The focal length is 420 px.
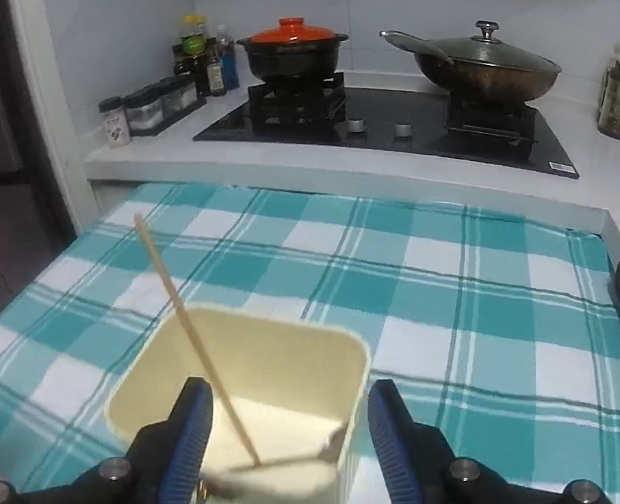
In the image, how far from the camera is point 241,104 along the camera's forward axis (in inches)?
41.15

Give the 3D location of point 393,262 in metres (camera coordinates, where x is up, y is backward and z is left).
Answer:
(-0.013, -0.549, -0.111)

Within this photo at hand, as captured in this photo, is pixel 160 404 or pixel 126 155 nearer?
pixel 160 404

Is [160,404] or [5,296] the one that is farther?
[5,296]

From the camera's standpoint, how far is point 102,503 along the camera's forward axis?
0.202ft

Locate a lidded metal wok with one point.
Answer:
(484, 66)

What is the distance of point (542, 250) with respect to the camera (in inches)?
21.73

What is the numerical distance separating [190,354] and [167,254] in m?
0.300

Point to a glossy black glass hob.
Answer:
(384, 131)

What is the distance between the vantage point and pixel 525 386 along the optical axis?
373 mm

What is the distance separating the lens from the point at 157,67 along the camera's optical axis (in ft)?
3.315

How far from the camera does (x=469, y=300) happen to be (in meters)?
0.482

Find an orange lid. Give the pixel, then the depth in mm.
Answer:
[293, 34], 813 mm

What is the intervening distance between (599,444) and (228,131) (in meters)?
0.820

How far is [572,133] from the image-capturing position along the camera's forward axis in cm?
81.5

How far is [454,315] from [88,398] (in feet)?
1.381

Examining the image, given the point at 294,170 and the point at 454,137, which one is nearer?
the point at 294,170

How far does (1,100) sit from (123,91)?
307 millimetres

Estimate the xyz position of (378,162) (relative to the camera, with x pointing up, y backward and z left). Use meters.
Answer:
(0.148, -0.682, -0.114)

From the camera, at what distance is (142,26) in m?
0.918
